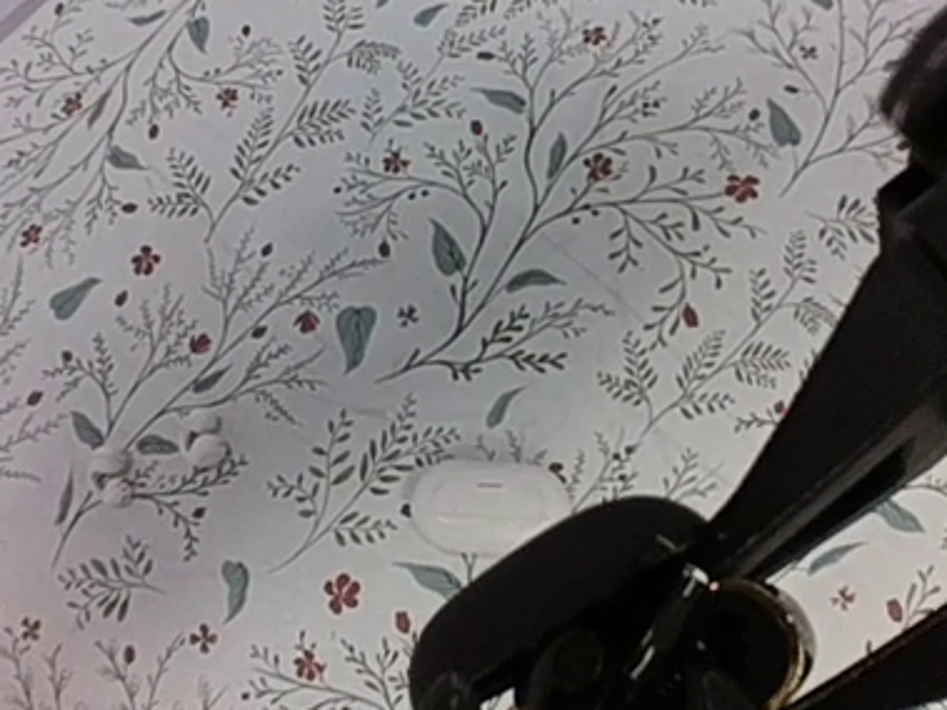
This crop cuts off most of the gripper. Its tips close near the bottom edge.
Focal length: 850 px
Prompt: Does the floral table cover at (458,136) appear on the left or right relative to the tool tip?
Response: left

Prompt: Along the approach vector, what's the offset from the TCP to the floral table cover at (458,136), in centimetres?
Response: 37.1

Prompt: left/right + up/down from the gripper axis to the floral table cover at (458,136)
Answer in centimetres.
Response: 6.7 to the left / 3.7 down

